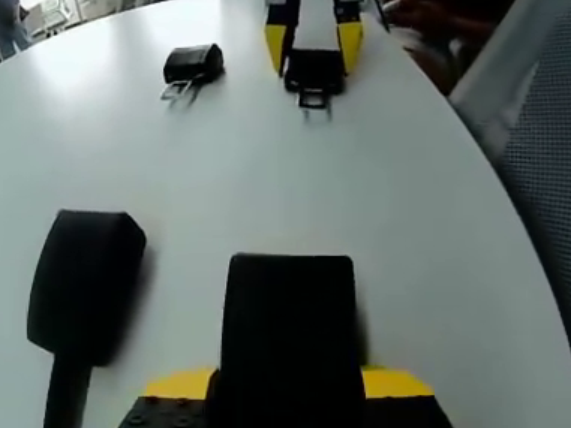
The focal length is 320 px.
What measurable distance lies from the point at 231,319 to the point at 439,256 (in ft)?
0.362

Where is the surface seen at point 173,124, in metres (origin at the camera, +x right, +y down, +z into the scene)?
(-0.084, -0.067, 0.222)

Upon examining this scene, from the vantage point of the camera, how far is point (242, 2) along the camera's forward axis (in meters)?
0.437

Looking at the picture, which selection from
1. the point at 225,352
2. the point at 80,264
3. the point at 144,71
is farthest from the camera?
the point at 144,71

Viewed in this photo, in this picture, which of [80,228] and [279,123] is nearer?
[80,228]

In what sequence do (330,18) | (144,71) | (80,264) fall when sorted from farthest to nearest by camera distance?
(330,18) → (144,71) → (80,264)

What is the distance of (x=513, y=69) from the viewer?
190 mm

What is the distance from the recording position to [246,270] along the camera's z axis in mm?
112

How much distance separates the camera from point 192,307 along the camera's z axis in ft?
0.449

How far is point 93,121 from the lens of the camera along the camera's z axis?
0.234 metres

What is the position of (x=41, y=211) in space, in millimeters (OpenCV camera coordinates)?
(-170, -2, 173)

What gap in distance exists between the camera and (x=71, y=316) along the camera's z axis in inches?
4.20

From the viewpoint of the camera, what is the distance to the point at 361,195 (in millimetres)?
176

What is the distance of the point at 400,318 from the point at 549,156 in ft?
0.548

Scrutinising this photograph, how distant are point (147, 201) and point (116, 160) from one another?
0.054 m

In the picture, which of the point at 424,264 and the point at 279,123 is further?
the point at 279,123

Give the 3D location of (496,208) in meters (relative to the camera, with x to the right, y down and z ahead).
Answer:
(0.133, -0.003, 0.169)

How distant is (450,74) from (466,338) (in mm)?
782

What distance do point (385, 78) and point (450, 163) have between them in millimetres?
115

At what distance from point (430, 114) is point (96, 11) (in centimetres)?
443.9

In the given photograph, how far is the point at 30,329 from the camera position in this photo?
4.03 inches

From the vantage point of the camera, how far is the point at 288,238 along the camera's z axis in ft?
0.522

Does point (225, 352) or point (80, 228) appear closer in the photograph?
point (225, 352)
